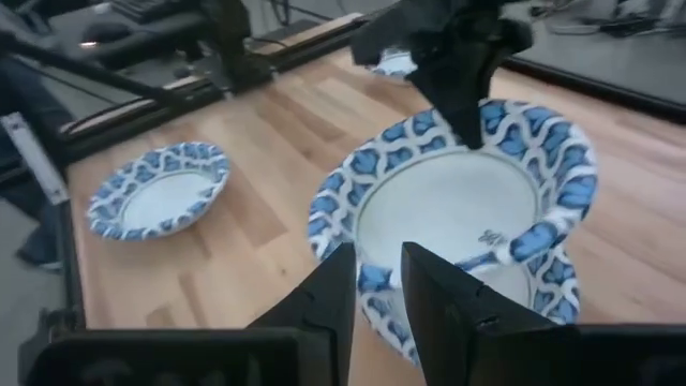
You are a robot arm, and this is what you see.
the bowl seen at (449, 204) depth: 0.262 metres
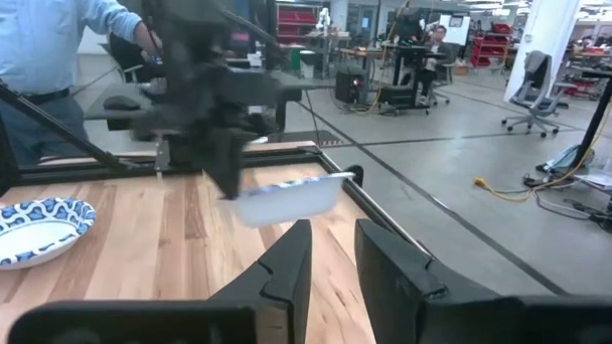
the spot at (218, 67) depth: 0.352 metres
